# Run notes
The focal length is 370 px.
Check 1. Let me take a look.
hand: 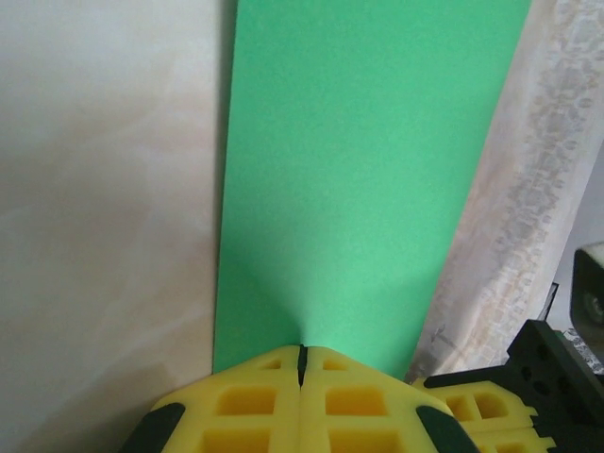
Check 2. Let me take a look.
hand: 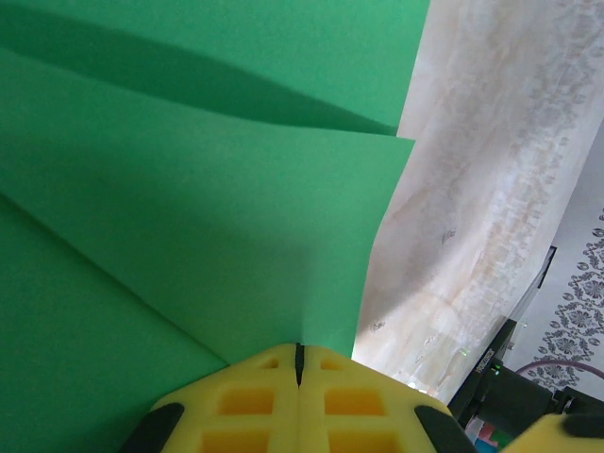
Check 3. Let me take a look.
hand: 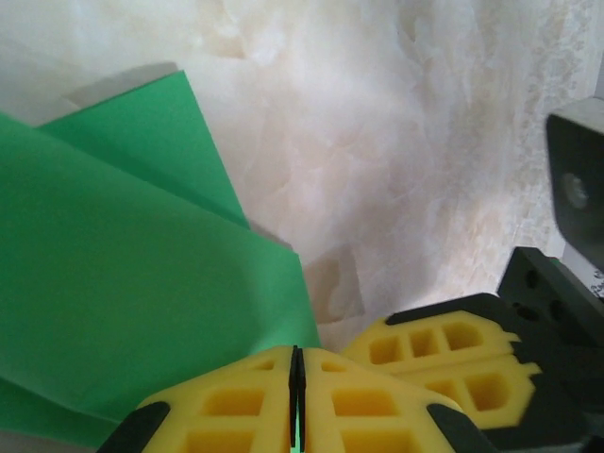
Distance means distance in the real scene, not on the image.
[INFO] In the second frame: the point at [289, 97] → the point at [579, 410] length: 421 millimetres
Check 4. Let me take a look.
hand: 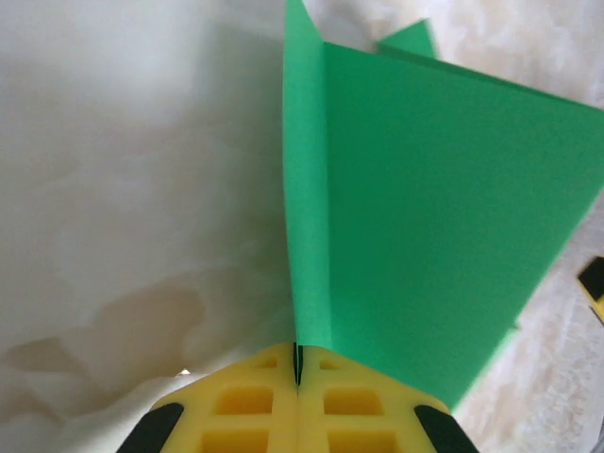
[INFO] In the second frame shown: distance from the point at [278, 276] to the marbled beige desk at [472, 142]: 101 millimetres
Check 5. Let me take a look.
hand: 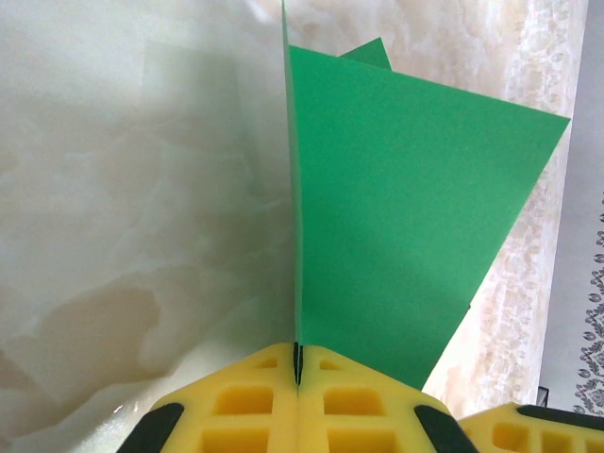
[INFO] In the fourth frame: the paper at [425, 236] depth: 103 millimetres
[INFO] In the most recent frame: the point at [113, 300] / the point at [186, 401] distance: 33 millimetres
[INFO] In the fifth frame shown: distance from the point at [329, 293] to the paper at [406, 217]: 34 millimetres
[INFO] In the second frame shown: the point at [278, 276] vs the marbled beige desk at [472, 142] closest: the point at [278, 276]
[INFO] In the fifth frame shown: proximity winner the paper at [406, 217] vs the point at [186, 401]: the point at [186, 401]
